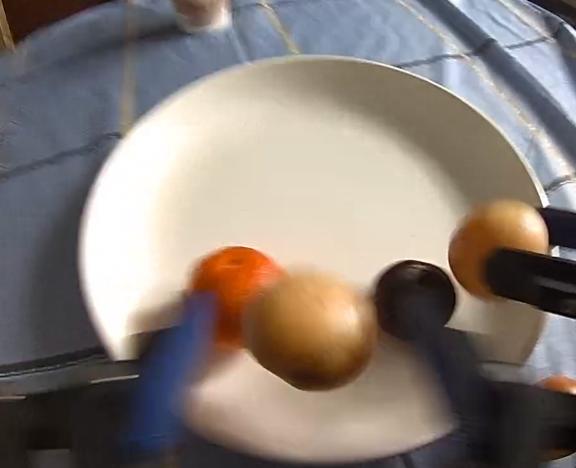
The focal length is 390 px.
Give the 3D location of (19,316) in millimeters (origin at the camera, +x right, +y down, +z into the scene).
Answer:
(-170, 56, 203)

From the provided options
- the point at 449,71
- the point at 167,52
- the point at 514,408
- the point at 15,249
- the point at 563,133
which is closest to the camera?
the point at 514,408

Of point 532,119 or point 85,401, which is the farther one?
point 532,119

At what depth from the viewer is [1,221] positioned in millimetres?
243

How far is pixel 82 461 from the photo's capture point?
0.057 meters

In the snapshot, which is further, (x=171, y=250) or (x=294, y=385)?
(x=171, y=250)

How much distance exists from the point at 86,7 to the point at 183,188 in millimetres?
1076

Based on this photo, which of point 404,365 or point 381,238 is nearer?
point 404,365

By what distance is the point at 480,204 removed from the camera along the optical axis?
0.223 metres

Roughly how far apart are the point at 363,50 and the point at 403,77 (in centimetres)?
9.8

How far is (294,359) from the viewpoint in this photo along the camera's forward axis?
0.136 metres

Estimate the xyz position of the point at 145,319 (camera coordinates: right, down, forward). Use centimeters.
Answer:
(-6.9, 4.2, 17.9)

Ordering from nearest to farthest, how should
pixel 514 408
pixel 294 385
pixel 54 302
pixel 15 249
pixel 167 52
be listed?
pixel 514 408 < pixel 294 385 < pixel 54 302 < pixel 15 249 < pixel 167 52

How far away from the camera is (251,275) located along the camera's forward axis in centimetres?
15.9

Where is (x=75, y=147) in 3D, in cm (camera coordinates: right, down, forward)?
(-17.3, -6.6, 28.0)

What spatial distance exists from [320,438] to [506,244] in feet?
0.344

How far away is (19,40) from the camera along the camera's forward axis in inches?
35.05

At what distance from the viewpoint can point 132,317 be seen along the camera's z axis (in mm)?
174

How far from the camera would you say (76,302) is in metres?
0.209

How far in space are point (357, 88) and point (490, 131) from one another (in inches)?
3.94

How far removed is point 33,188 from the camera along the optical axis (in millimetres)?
259

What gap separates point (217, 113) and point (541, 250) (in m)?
0.213

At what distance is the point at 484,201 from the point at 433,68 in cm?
16.0
